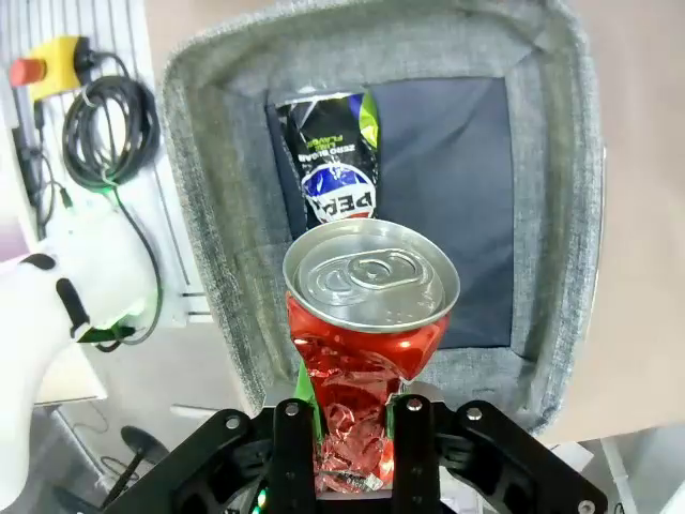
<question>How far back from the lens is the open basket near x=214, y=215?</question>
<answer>22.3 centimetres.</answer>
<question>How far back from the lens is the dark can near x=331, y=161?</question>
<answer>20.7 centimetres.</answer>
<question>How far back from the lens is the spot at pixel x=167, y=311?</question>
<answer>52.0 centimetres.</answer>
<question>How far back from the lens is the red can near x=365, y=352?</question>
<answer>11.7 centimetres.</answer>
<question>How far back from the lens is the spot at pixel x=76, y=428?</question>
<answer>197.8 centimetres.</answer>
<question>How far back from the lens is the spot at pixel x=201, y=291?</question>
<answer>49.9 centimetres.</answer>
